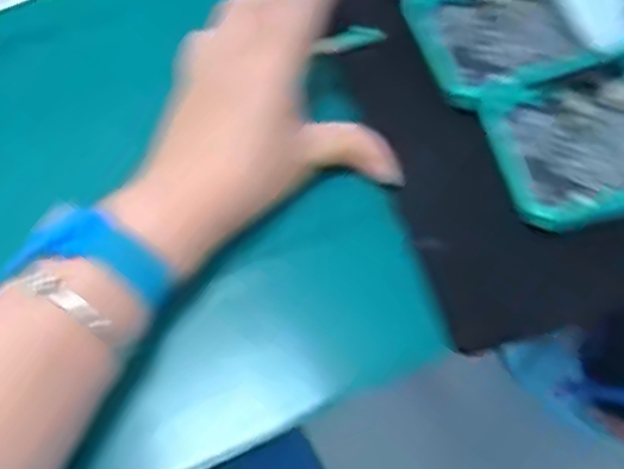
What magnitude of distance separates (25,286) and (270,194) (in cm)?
13.0

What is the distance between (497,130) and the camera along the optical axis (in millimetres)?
436

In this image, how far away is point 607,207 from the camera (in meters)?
0.414

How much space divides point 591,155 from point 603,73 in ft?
0.156

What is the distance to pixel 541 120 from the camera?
0.438 meters

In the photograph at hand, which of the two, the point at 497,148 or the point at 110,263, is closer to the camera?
the point at 110,263

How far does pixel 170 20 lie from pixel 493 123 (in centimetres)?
20.6

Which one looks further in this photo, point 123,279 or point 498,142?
point 498,142

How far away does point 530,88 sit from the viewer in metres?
0.442

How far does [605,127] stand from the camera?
17.22 inches

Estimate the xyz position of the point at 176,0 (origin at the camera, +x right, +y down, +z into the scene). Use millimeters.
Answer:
(-83, -144, 501)

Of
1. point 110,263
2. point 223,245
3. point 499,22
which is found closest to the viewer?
point 110,263

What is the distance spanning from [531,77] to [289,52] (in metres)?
0.131

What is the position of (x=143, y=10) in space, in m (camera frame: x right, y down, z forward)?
(-0.102, -0.136, 0.492)

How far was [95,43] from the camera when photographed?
0.486 m

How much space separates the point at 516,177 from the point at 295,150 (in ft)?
0.368

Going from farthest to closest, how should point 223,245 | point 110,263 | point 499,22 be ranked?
point 499,22 → point 223,245 → point 110,263

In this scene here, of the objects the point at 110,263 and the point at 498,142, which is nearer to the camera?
the point at 110,263

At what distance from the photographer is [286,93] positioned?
41.2 cm

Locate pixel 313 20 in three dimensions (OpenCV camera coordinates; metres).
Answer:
(0.001, -0.110, 0.424)

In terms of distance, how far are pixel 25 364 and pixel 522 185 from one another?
0.832 ft

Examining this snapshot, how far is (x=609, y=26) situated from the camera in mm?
470

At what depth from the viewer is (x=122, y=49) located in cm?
49.3
